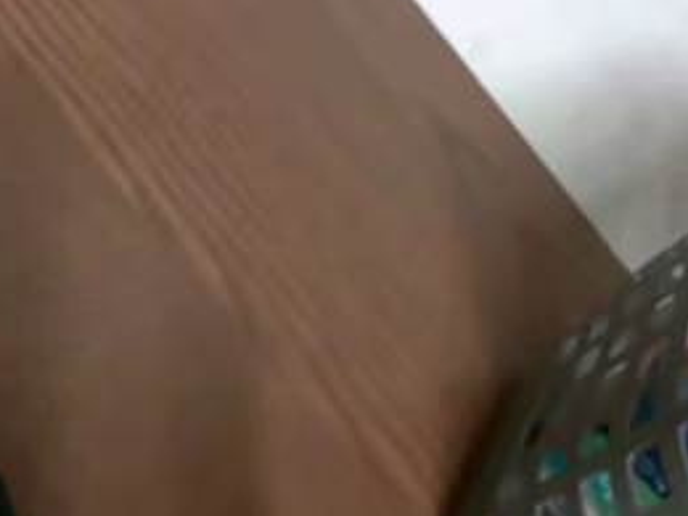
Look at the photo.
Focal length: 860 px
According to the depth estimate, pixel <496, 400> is 45.7 cm from the camera.
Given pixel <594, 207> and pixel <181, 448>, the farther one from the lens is pixel <594, 207>.
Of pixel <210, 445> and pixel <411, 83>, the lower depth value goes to pixel <210, 445>.
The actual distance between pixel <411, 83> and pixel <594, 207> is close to 19.0 cm.
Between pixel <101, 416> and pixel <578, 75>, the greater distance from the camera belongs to pixel <578, 75>.
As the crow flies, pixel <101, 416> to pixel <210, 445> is 4.3 cm.
